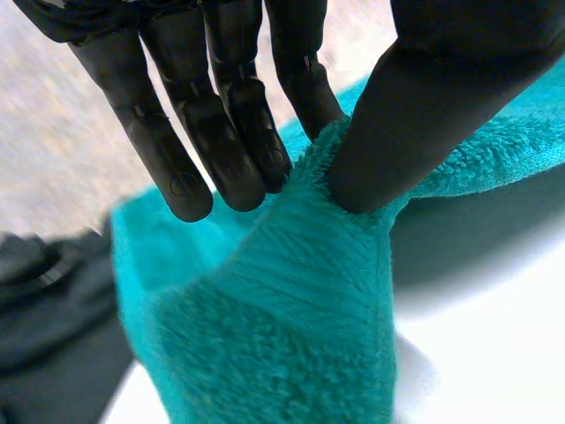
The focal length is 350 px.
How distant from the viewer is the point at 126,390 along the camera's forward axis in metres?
0.19

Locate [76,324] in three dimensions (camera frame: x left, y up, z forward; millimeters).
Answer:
(149, -79, 248)

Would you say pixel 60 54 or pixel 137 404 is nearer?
pixel 137 404

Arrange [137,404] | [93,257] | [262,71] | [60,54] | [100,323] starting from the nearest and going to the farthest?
1. [137,404]
2. [100,323]
3. [93,257]
4. [60,54]
5. [262,71]

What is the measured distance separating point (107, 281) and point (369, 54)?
702 mm

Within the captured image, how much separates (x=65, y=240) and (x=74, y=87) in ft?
0.95

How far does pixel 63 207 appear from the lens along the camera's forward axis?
1.846ft

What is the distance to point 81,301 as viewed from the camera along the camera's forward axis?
0.862ft

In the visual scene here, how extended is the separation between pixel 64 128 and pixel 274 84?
371mm

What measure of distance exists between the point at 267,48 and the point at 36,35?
366 mm

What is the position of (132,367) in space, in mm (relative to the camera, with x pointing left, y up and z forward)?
(88, -90, 202)

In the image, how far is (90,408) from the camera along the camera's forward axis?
18.3cm

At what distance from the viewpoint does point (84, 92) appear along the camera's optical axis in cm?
54.1

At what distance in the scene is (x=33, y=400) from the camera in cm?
20.0

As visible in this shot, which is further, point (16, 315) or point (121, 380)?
point (16, 315)

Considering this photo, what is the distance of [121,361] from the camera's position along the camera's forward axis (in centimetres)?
20.9

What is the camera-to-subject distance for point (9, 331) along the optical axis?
247 millimetres

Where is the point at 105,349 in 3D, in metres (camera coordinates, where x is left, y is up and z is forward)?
(0.117, -0.088, 0.226)

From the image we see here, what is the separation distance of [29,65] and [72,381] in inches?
19.71

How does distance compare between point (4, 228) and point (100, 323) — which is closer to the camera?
point (100, 323)

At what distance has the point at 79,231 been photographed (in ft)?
1.90

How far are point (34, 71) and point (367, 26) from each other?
62.2 centimetres

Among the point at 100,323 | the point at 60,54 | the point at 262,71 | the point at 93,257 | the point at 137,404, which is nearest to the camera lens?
the point at 137,404
